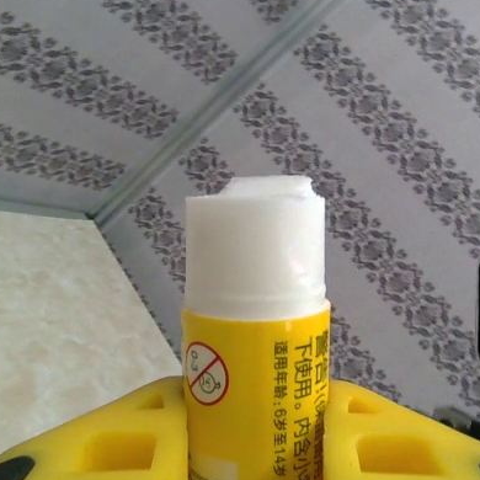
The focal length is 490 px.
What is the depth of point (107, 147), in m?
0.775
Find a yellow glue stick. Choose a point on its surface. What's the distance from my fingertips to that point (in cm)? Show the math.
Where the fingertips would meet: pixel (255, 408), depth: about 9.4 cm
Yellow glue stick: pixel (255, 304), depth: about 7.2 cm
Ahead = object depth - fingertip depth = 7.2 - 9.4 = -2.2 cm
Right of the fingertips: about 0.0 cm
Down from the fingertips: about -2.3 cm
Straight-line distance = sqrt(ahead^2 + right^2 + down^2) = sqrt((-2.2)^2 + 0.0^2 + (-2.3)^2) = 3.2 cm
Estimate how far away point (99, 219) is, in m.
0.888
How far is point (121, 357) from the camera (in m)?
0.661
